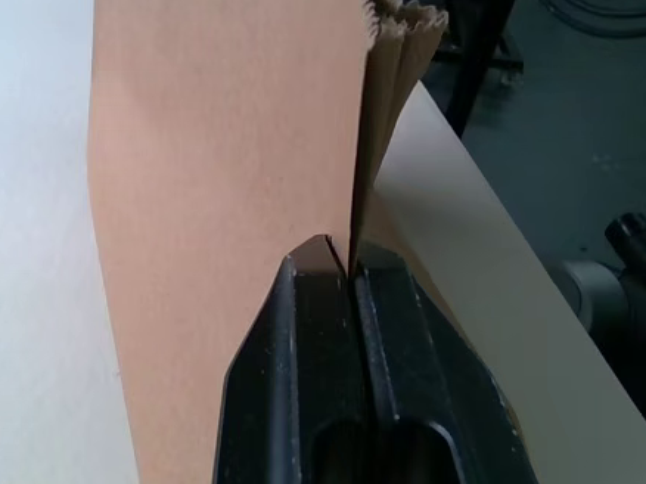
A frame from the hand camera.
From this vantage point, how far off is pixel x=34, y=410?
The depth is 18.9 centimeters.

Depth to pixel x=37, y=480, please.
Depth: 17.4 centimeters.

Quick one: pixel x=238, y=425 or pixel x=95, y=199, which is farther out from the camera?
Pixel x=95, y=199 is the more distant one.

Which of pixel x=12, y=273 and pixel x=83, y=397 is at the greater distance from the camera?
Pixel x=12, y=273 is further.

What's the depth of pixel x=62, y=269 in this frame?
Looks like 23.2 centimeters.

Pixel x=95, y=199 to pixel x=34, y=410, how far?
About 9.1 centimeters.

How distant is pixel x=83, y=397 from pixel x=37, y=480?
They're about 3.0 centimeters apart.

